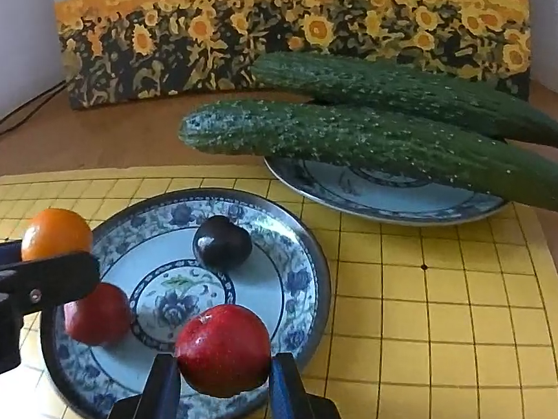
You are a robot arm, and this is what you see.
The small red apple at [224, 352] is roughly 0.029 m across.
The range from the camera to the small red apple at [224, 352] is 0.112 m.
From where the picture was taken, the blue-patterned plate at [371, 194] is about 0.224 m away.
